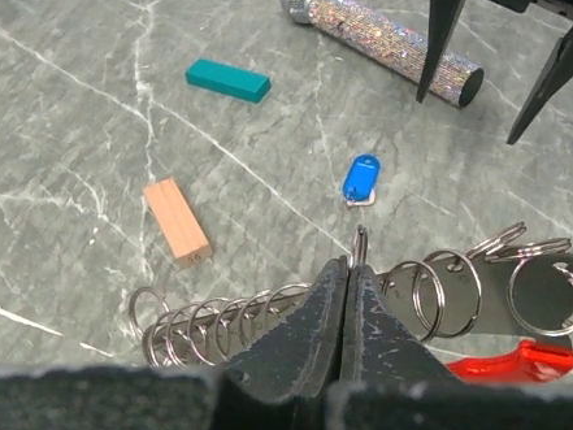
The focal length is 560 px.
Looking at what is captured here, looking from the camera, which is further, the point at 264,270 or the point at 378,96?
the point at 378,96

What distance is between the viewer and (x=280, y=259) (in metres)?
0.41

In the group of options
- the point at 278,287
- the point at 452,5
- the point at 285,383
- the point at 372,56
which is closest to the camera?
the point at 285,383

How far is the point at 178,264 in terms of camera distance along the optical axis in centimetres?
41.0

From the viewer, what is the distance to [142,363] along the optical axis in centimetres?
37.3

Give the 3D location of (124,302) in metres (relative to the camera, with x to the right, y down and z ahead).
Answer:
(-0.108, 0.059, 0.403)

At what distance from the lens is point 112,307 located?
0.40m

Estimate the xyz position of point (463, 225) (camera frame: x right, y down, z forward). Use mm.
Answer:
(133, 8, 409)

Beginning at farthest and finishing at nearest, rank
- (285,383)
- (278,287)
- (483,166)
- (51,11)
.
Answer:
(51,11) → (483,166) → (278,287) → (285,383)

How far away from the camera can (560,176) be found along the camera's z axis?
42.8cm

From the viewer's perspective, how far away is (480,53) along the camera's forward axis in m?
0.54

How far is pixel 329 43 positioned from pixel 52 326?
35.7 centimetres

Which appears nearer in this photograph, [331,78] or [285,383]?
[285,383]

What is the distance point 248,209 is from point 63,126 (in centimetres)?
19.8

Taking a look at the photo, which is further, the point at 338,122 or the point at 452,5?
the point at 338,122

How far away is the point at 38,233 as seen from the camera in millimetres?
449

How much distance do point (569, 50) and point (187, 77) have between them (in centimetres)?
35.5

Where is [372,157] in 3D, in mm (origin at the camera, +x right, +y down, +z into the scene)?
(71, -47, 456)

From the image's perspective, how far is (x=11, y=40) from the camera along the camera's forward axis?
0.61m

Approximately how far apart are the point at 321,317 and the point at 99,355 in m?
0.31

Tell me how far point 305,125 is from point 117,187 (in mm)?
162

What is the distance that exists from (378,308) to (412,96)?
0.43 meters

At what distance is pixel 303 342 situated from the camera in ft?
0.30
